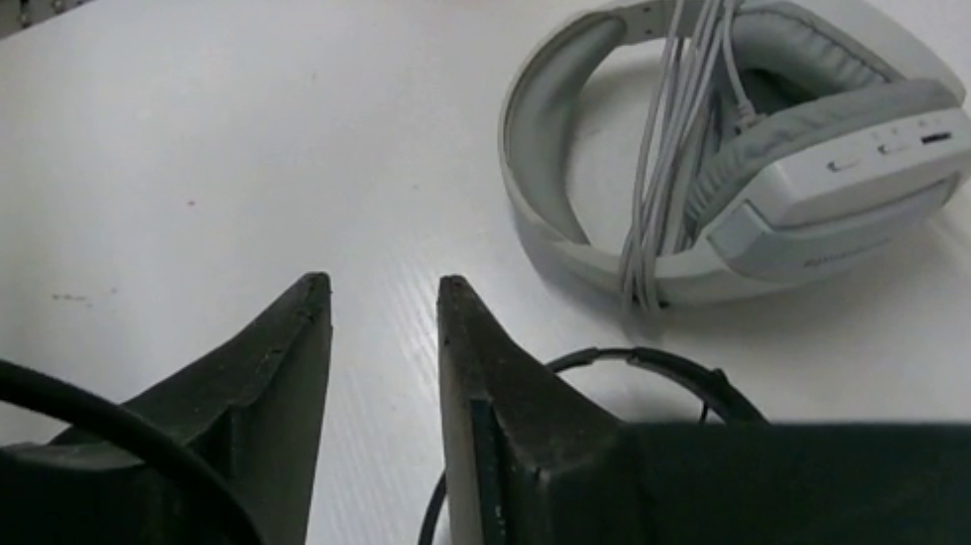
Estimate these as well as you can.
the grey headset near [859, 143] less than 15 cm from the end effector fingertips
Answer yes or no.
no

